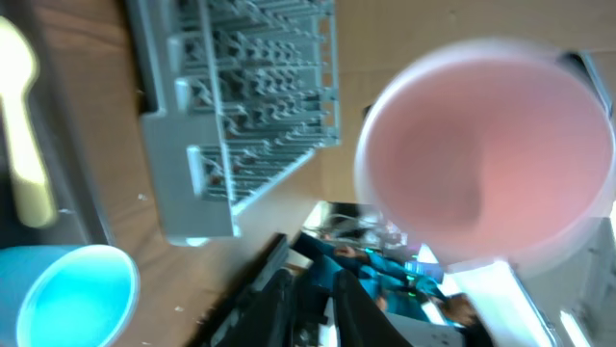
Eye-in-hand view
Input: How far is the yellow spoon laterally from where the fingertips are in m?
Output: left by 0.218
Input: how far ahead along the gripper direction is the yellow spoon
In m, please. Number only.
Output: 0.137
